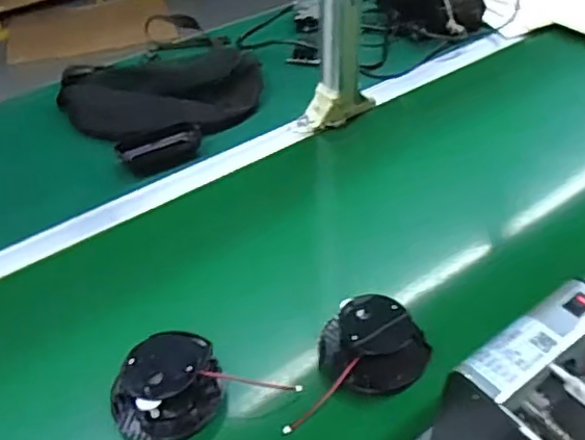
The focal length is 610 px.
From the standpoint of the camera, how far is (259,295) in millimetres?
937

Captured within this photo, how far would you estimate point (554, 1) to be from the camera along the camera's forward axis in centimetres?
109.9

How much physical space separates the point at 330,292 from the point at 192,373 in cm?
49.7

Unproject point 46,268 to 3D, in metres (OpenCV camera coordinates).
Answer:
(-0.307, 0.061, 0.762)

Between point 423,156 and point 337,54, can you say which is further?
point 423,156

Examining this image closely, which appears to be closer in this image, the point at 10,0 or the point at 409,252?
the point at 409,252

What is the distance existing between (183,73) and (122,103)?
103 mm

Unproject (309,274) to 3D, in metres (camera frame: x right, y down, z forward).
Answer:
(0.026, 0.085, 0.964)

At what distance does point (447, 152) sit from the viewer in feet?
3.318

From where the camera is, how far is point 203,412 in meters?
0.507

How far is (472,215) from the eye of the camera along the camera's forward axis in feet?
3.314

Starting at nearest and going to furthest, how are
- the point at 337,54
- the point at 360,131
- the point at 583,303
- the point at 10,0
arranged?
the point at 583,303 < the point at 337,54 < the point at 360,131 < the point at 10,0

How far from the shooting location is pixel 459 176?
1009 mm

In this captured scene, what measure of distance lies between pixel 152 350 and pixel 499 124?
0.714 meters

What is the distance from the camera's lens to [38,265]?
755 millimetres

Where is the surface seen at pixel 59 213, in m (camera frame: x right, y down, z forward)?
(-0.276, -0.007, 0.725)

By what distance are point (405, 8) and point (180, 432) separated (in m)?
0.778

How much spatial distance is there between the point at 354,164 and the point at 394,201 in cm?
9.2

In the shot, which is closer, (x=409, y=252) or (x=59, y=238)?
(x=59, y=238)

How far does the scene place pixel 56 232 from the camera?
682 millimetres

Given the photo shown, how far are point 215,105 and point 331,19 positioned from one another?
0.210 meters

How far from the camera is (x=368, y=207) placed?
0.977 m

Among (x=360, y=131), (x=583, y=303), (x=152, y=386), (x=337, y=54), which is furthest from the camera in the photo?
(x=360, y=131)
